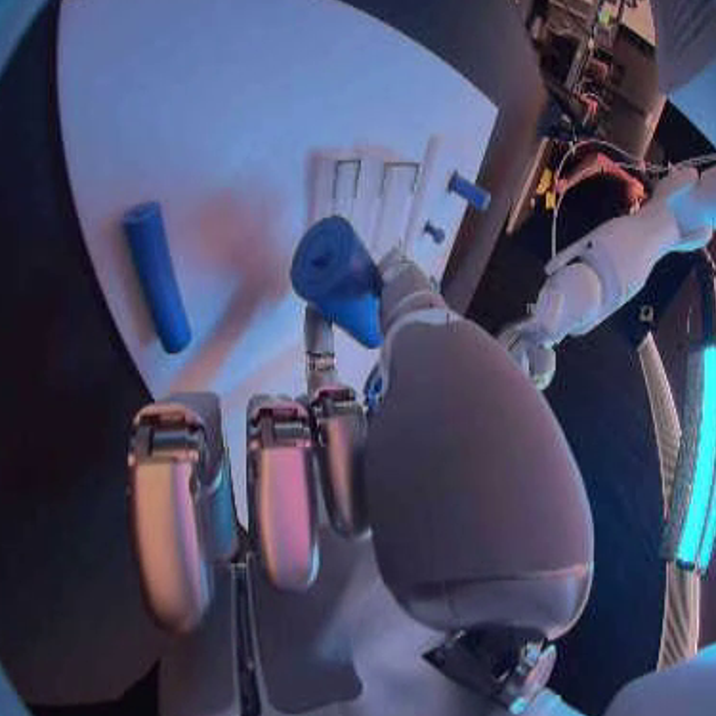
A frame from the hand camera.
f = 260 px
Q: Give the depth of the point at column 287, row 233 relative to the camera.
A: about 5.3in
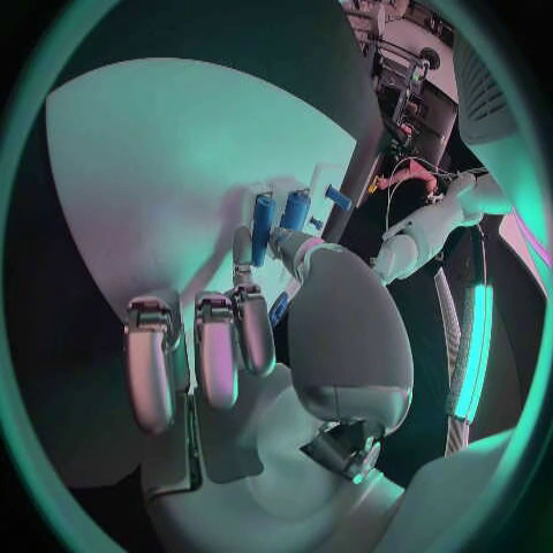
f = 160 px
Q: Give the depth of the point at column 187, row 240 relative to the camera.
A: about 3.8in
